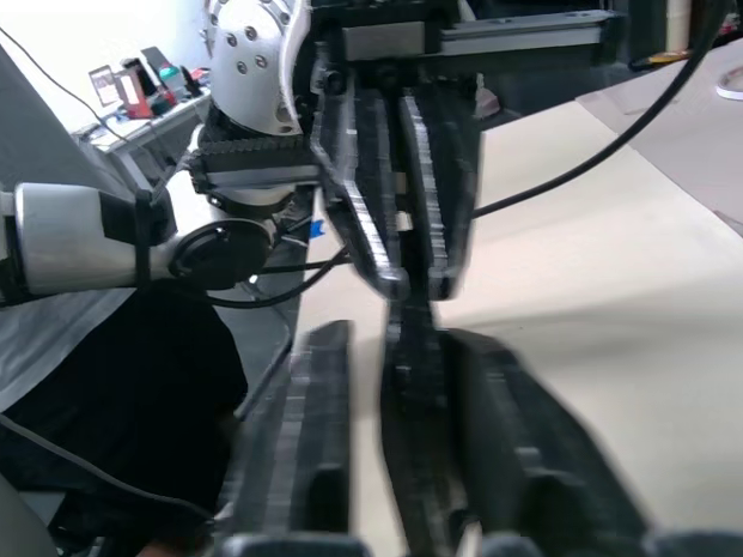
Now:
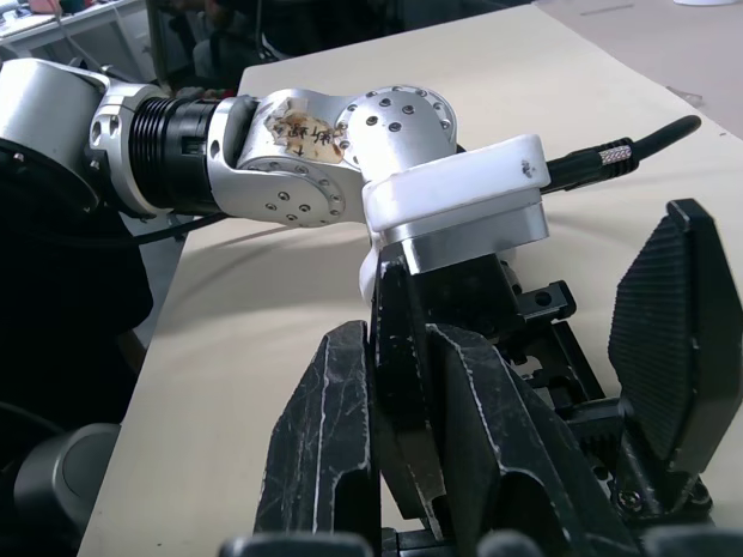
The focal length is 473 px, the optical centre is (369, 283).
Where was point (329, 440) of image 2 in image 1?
on the gripper
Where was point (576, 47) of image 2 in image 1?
[623, 160]
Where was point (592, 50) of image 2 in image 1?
[639, 164]
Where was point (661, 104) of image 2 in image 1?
[708, 234]
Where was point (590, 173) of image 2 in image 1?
moved
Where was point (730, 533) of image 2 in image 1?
on the gripper
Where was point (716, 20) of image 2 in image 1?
out of view
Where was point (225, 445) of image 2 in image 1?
out of view
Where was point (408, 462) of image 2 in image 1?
on the gripper
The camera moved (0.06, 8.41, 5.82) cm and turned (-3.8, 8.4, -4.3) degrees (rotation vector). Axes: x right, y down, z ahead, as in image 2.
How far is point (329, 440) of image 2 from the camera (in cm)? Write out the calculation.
Same point in image 1: it moves with the camera, so can't triangulate
Depth by eye ≈ 6.1 cm
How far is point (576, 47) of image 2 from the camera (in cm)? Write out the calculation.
Same point in image 1: (623, 160)
Lens distortion: small
Without the rotation = (623, 160) rotated by (3.8, -8.4, 4.3) degrees = (552, 151)
Shift in y = 151 − 47 = 104 px
Pixels from centre = 151 − 283 = -132 px
Depth = (focal length × move down − pixels from centre × move ahead) ÷ shift = (473 × 8.41 − (-132) × 5.82) ÷ 104 = (3977.93 − (-768.24)) ÷ 104 = 4746.17 ÷ 104 = 45.6 cm
